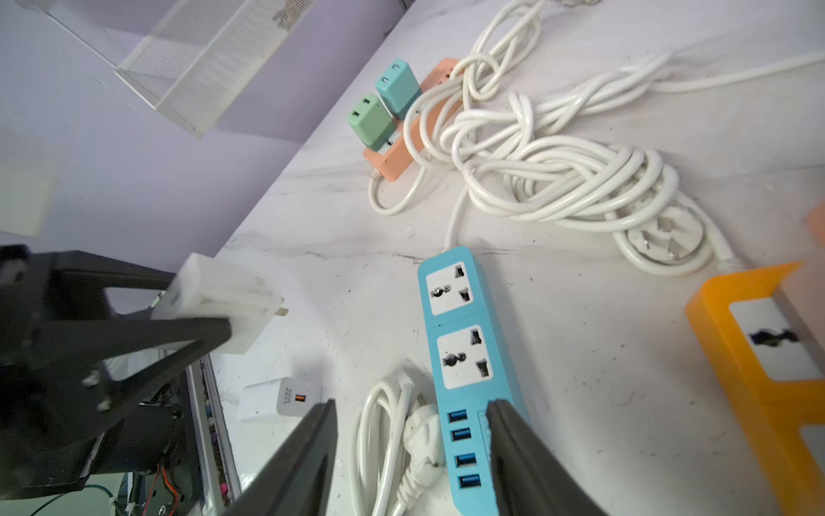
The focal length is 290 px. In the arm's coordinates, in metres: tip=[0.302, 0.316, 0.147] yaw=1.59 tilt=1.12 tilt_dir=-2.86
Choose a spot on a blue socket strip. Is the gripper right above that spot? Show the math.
Blue socket strip: at (459, 339)
Spot straight below the gripper: (504, 438)
Error right in the image: about -0.014 m
Error up in the image: about 0.054 m
Image right, in the arm's axes = (cos(yaw), sin(yaw)) = (cos(1.59), sin(1.59)) = (-0.019, 1.000)
Image up, in the arm's axes = (-sin(yaw), cos(yaw)) = (-1.000, -0.019)
Move = error right * image right + error up * image up = -0.014 * (-0.019, 1.000) + 0.054 * (-1.000, -0.019) = (-0.054, -0.015) m
Target = tip + move = (0.302, 0.316) + (-0.054, -0.015) = (0.248, 0.301) m
Distance to move = sqrt((-0.054)^2 + (-0.015)^2) = 0.056 m
Lined up (within 0.02 m)? 0.056 >= 0.02, so no
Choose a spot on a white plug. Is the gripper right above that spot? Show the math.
White plug: at (220, 302)
Spot straight below the gripper: (504, 438)
Error right in the image: about -0.130 m
Error up in the image: about 0.063 m
Image right, in the arm's axes = (cos(yaw), sin(yaw)) = (cos(1.59), sin(1.59)) = (-0.019, 1.000)
Image up, in the arm's axes = (-sin(yaw), cos(yaw)) = (-1.000, -0.019)
Move = error right * image right + error up * image up = -0.130 * (-0.019, 1.000) + 0.063 * (-1.000, -0.019) = (-0.061, -0.131) m
Target = tip + move = (0.302, 0.316) + (-0.061, -0.131) = (0.241, 0.185) m
Distance to move = sqrt((-0.061)^2 + (-0.131)^2) = 0.145 m
Lined up (within 0.02 m)? 0.145 >= 0.02, so no
